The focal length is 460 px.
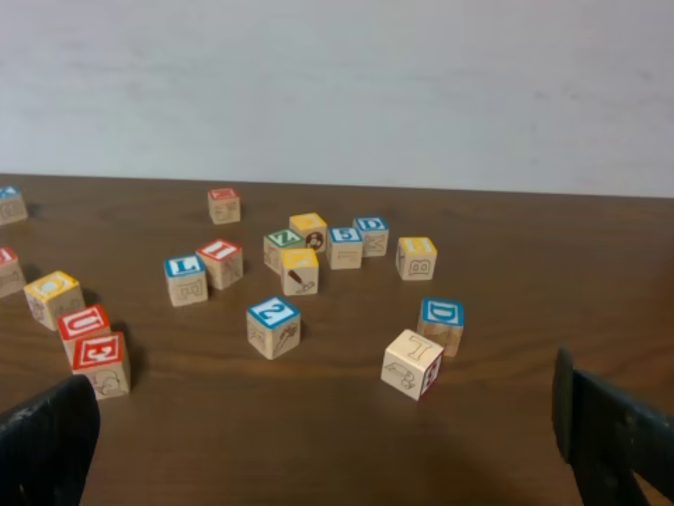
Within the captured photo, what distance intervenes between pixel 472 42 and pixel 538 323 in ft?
1.124

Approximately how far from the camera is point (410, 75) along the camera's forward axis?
55.8 cm

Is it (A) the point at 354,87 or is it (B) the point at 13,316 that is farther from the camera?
(A) the point at 354,87

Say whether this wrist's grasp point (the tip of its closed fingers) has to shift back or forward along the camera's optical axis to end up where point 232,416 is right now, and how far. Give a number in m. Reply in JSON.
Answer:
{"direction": "forward", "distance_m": 0.198}

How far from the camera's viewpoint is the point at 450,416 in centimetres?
30.6

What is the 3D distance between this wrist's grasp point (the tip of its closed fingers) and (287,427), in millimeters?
211

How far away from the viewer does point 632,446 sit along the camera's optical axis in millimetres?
76

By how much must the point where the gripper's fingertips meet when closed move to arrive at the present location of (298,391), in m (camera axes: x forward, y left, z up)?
(0.219, 0.023, -0.061)

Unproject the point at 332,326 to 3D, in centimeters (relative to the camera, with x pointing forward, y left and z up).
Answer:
(37.4, 0.4, -6.0)

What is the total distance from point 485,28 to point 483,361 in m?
0.396

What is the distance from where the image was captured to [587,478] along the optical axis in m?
0.088

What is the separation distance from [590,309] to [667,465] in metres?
0.393

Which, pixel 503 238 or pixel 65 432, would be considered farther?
pixel 503 238

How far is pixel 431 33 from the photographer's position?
0.535m

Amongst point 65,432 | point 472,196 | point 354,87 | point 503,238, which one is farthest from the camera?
point 472,196

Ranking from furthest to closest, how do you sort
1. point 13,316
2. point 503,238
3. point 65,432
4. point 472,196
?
1. point 472,196
2. point 503,238
3. point 13,316
4. point 65,432

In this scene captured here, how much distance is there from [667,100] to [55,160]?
0.799 metres

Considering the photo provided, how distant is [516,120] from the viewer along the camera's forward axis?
593mm

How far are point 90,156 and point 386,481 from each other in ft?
1.796

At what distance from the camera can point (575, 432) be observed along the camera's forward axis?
0.093 m

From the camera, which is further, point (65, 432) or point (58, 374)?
point (58, 374)

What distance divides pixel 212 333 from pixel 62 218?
27.1 cm

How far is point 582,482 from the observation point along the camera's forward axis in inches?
3.53

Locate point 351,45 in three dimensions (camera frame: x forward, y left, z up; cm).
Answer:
(53.7, -1.7, 24.5)

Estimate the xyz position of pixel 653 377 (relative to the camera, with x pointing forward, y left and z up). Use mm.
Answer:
(351, -239, -94)

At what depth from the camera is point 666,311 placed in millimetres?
425

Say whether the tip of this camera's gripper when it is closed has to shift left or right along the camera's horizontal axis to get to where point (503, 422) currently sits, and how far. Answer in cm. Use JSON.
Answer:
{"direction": "right", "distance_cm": 11.3}
